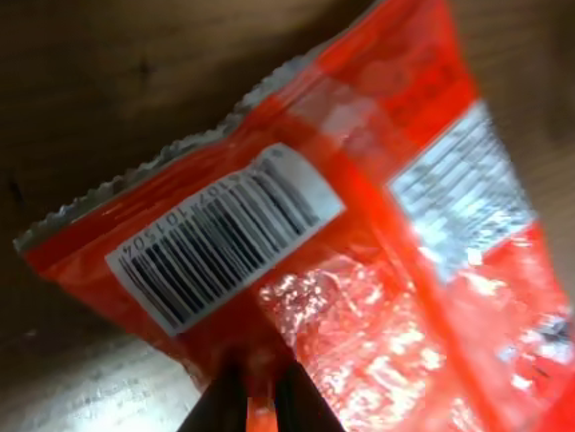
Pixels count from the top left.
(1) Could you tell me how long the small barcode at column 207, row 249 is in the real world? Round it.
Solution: 4 cm
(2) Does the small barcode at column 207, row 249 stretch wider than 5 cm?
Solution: No
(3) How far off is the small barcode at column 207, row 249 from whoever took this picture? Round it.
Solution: 8 cm
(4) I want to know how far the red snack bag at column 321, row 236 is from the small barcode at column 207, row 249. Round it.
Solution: 2 cm
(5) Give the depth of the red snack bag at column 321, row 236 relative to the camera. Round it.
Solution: 9 cm
